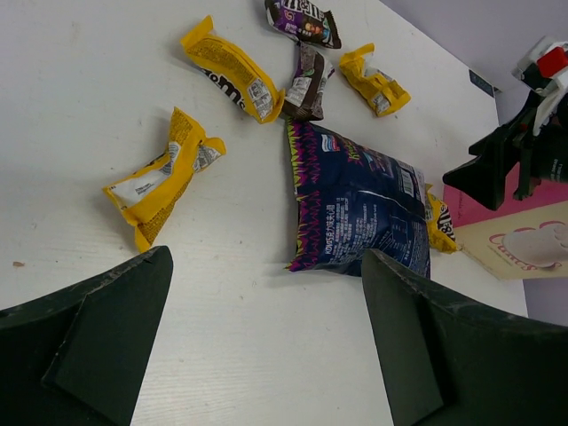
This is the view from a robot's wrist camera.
### Looking at the image, is the yellow snack packet @ (385, 97) situated on the gripper's left or right? Reply in plain English.
Relative to the end effector, the yellow snack packet @ (385, 97) falls on the right.

### Tell me whether the jaws would still fall short of the yellow snack packet @ (385, 97) once pushed 80 cm along their axis.
no

